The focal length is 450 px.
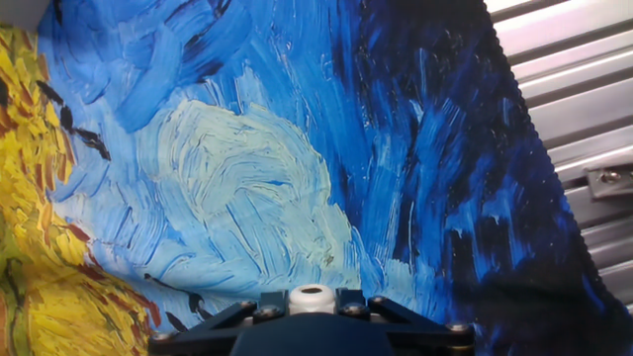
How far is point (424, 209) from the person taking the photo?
0.40 m

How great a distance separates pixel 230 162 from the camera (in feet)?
1.30

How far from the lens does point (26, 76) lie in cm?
39.3

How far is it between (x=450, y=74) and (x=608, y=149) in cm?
15.4

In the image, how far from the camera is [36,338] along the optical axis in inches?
16.96

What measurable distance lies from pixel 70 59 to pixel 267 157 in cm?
19.1

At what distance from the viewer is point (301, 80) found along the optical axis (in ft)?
1.28

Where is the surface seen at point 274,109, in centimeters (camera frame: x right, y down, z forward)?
(-4.0, -5.7, 39.2)

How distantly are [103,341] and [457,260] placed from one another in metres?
0.34

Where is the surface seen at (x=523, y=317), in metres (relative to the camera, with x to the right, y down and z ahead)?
(0.179, 0.127, 0.395)

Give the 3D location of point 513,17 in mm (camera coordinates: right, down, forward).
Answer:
(167, -134, 386)

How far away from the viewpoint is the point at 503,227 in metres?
0.40

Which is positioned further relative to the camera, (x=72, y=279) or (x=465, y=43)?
(x=72, y=279)

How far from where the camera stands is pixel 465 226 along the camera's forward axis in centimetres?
39.6

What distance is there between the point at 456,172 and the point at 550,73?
117mm

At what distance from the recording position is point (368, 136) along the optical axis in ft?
1.29

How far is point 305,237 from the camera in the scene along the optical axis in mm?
399

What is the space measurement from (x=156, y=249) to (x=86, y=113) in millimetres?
135

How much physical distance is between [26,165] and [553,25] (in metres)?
0.48
